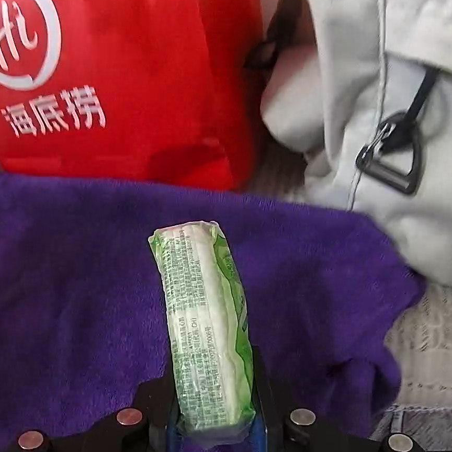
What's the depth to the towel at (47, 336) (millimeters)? 179 mm.
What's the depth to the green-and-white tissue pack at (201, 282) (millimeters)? 101 mm.
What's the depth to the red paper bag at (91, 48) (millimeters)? 123 mm.
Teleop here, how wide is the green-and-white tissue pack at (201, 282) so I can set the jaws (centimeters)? 2.4 cm.
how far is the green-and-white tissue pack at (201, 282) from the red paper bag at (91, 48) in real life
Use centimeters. 13.1 cm.
